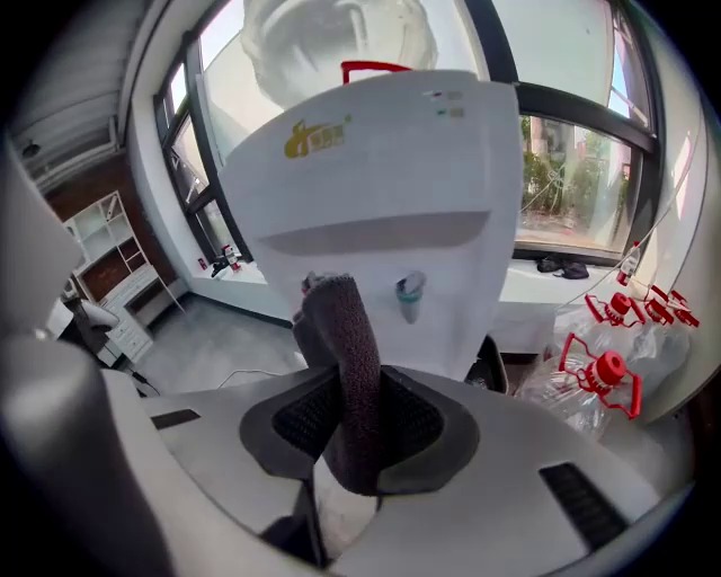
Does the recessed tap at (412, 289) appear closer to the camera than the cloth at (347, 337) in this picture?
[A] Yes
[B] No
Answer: [B] No
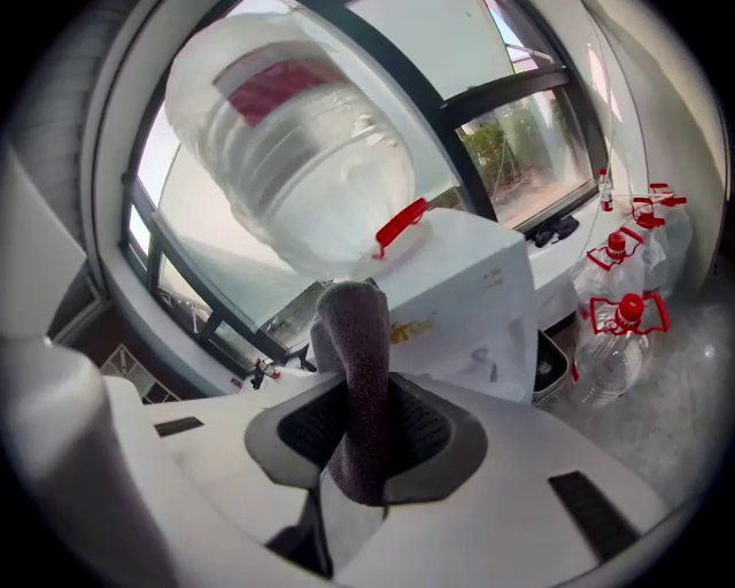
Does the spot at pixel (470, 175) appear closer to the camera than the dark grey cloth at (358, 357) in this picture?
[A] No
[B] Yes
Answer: [A] No
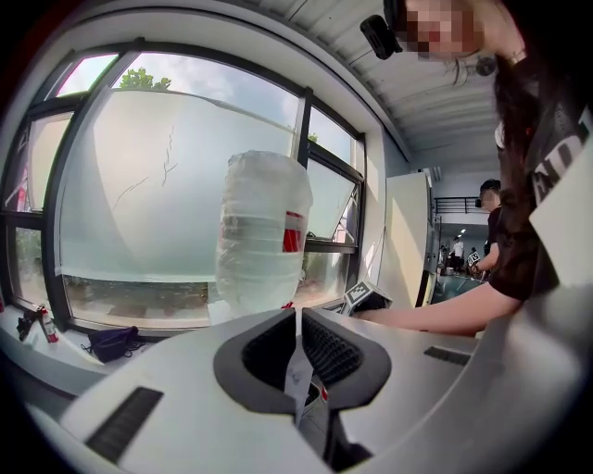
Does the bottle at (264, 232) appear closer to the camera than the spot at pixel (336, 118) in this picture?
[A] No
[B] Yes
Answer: [B] Yes
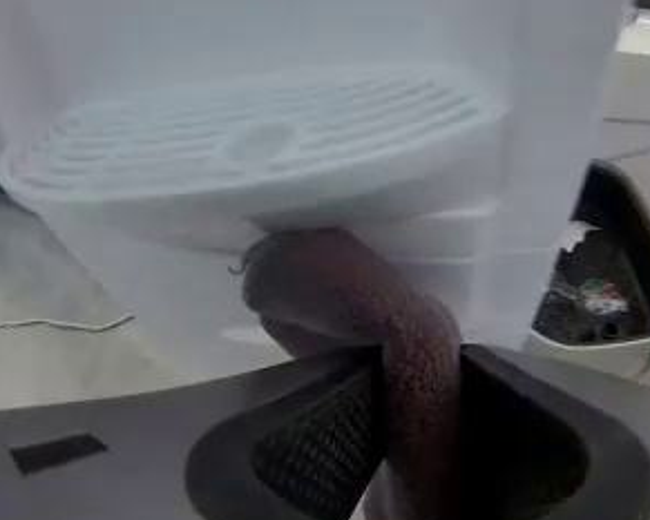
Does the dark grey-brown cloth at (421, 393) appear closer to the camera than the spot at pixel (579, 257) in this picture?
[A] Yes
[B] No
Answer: [A] Yes
